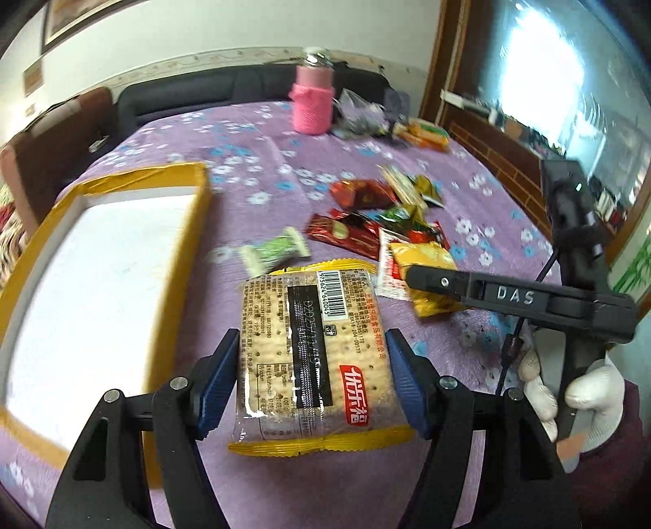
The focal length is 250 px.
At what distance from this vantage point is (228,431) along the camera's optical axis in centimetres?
12.2

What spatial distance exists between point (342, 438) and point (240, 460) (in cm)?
7.8

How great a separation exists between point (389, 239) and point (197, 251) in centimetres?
18.5

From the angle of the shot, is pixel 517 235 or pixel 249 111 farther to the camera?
pixel 249 111

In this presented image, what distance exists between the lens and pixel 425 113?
1.359 meters

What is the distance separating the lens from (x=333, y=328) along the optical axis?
108 millimetres

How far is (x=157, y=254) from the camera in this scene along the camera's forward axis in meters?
0.210

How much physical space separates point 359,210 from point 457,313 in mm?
161

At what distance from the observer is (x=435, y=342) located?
0.180m

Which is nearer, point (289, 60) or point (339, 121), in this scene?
point (339, 121)

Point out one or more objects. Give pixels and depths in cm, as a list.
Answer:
- cracker packet [309,366]: 9.7 cm
- yellow-rimmed box [179,260]: 16.9 cm

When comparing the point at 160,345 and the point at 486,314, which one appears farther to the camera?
the point at 486,314

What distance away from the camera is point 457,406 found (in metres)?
0.059

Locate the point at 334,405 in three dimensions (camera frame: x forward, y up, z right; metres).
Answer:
(0.087, -0.054, 0.008)

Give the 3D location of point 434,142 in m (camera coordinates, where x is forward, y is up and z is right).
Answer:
(0.470, 0.282, 0.275)

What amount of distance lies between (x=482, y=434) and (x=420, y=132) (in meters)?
0.554

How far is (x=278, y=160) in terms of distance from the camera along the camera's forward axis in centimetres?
34.8

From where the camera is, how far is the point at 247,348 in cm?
10.3
